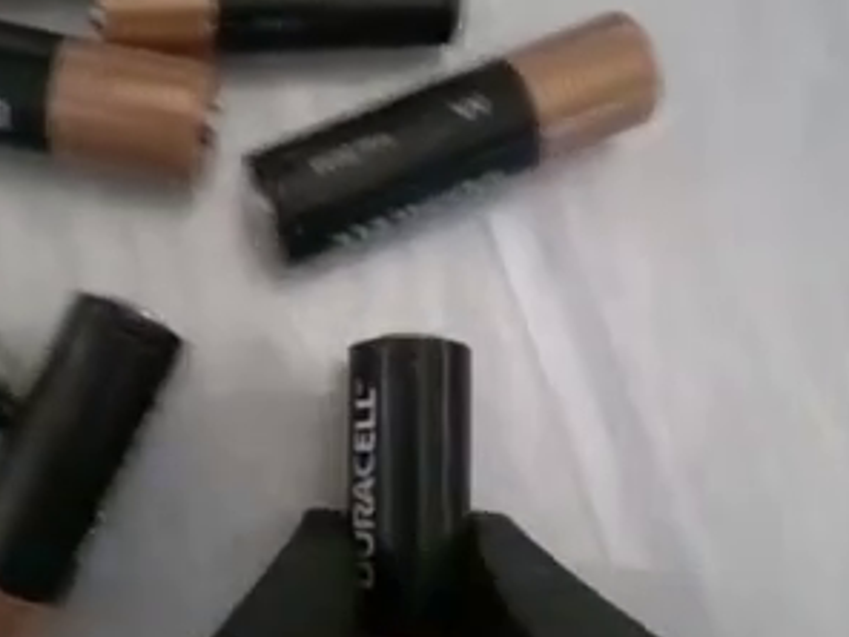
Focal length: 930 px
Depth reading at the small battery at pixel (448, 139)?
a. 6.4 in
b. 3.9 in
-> b
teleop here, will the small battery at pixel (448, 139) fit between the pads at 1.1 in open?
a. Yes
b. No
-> a
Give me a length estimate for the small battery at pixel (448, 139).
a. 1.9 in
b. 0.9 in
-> a
